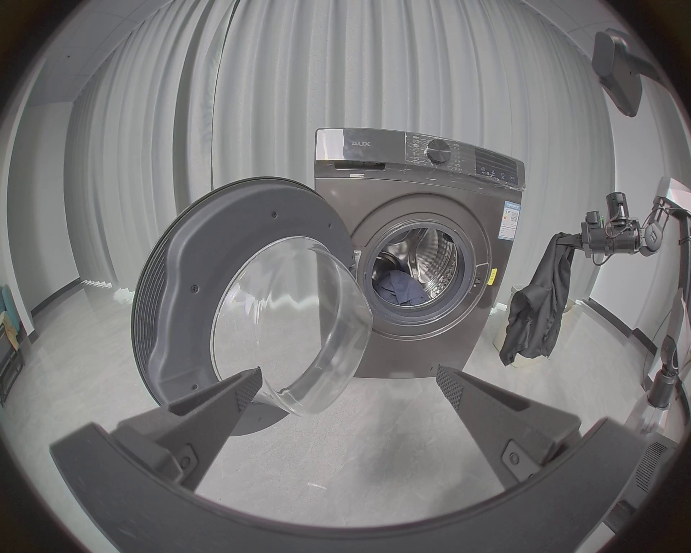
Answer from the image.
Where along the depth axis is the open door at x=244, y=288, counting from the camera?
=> 0.209 m
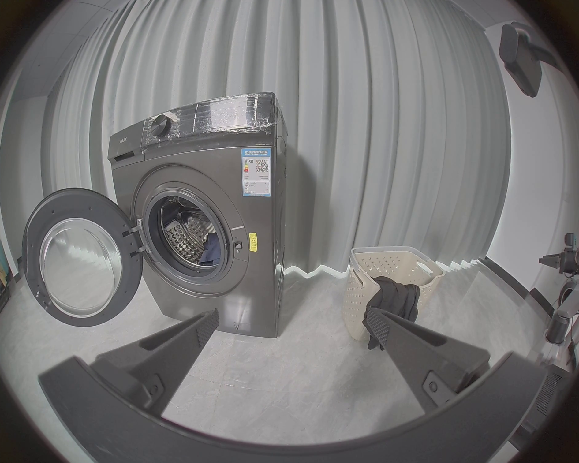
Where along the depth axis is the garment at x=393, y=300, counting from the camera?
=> 0.405 m
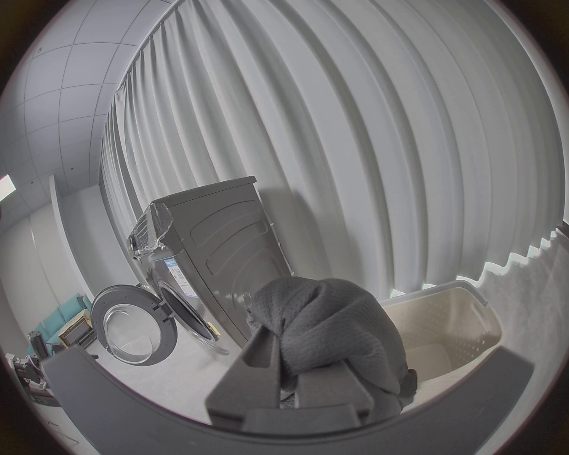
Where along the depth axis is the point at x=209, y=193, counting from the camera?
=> 0.394 m
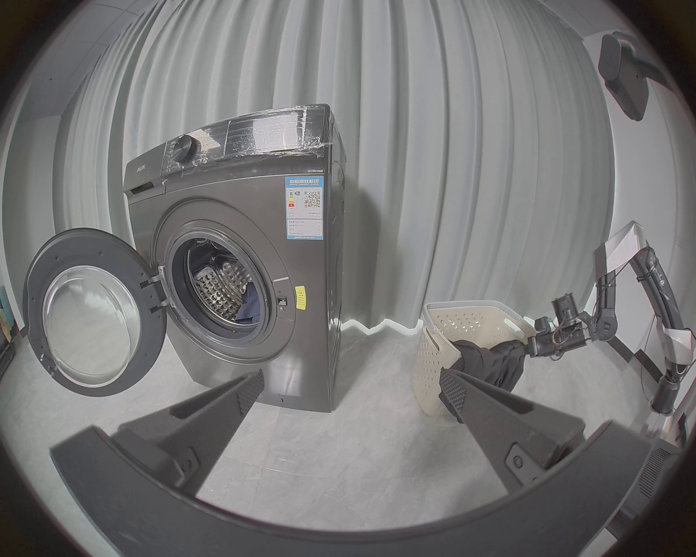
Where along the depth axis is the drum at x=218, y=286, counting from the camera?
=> 0.671 m
